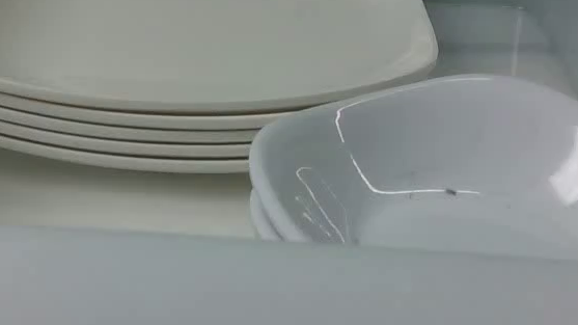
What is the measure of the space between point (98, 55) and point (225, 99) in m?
0.087

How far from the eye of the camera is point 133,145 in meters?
0.380

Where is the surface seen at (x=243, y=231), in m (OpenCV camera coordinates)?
(-0.019, 0.029, 0.392)

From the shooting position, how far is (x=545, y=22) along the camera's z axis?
574mm

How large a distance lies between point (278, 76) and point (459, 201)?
0.465ft

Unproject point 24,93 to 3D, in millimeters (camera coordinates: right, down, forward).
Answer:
(-105, -27, 368)

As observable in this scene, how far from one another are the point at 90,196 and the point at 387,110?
0.511 ft

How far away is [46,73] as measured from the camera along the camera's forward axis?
40.9 centimetres

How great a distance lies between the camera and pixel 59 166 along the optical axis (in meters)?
0.414

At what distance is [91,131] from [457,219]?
0.158 meters

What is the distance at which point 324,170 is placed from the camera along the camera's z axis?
0.285 meters

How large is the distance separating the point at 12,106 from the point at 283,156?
0.486ft

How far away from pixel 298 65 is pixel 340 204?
15.6 centimetres

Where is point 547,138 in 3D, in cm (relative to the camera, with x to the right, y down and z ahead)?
(8.0, -0.7, 30.2)

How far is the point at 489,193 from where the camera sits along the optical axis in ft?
0.992

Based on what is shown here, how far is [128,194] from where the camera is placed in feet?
1.324

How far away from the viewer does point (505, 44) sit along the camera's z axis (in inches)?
22.29

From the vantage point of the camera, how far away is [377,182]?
0.981 feet
